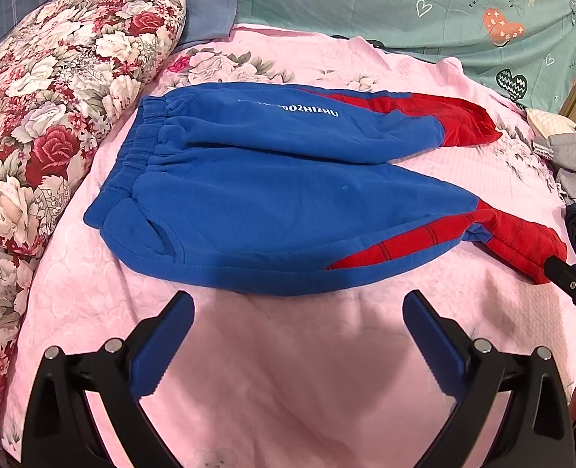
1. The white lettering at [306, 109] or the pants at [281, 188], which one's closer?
the pants
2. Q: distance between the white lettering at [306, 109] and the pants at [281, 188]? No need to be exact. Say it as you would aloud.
fourteen centimetres
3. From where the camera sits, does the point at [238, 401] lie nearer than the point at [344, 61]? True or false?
true
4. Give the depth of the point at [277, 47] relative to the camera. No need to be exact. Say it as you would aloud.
forty centimetres
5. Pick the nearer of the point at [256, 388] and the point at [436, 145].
the point at [256, 388]
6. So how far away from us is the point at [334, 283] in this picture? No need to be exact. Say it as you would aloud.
eighteen centimetres
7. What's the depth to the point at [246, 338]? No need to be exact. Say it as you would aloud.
seventeen centimetres
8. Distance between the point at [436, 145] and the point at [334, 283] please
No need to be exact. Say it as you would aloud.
twenty-seven centimetres
